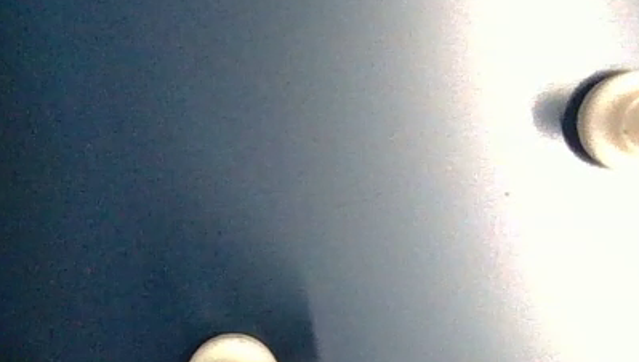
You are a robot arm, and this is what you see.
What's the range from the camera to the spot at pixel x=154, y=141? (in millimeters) 106
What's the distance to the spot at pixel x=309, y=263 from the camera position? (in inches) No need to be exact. 4
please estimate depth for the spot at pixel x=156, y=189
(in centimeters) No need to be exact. 11
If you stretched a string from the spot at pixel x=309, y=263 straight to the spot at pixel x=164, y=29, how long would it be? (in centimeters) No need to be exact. 4
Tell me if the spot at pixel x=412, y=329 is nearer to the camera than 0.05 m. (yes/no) No
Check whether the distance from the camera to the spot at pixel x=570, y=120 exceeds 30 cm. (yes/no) No
